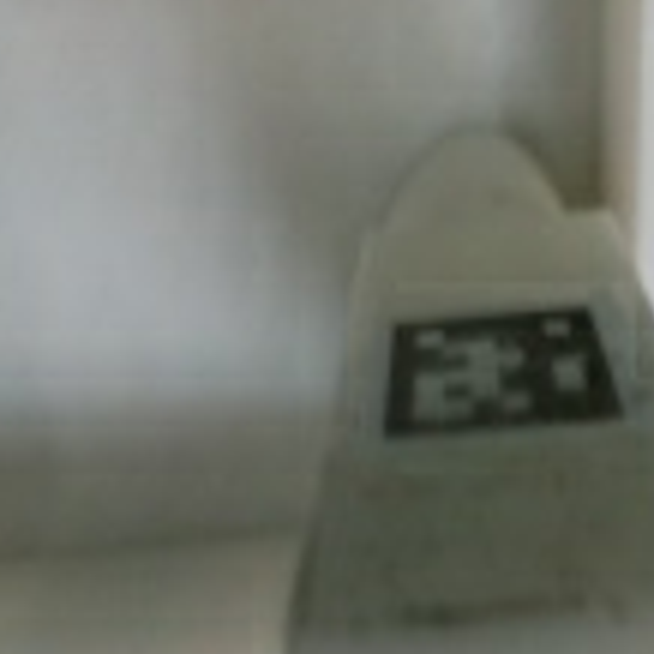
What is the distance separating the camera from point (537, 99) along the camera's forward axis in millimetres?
140

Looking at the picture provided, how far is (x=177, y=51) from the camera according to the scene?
0.471 ft

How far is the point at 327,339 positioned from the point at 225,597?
0.088ft

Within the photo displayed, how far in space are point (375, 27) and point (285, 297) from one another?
0.089ft

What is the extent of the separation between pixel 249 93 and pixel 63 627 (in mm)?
52

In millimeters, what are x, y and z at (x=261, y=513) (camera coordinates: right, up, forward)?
(-11, -17, 154)

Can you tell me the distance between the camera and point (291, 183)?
5.72 inches

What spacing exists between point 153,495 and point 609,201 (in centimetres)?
7.6

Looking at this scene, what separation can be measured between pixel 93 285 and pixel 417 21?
54 millimetres

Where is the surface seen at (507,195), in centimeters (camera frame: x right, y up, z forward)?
(2.5, 1.1, 13.3)

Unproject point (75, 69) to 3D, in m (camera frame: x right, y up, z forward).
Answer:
(-0.036, 0.021, 0.145)

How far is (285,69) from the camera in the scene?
0.143m

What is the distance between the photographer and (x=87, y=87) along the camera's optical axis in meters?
0.146

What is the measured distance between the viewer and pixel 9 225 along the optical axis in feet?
0.493

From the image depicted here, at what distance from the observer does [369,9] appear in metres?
0.140

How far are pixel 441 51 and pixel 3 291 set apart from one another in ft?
0.227

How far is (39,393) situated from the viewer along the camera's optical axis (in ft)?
0.506

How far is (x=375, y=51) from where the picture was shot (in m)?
0.141
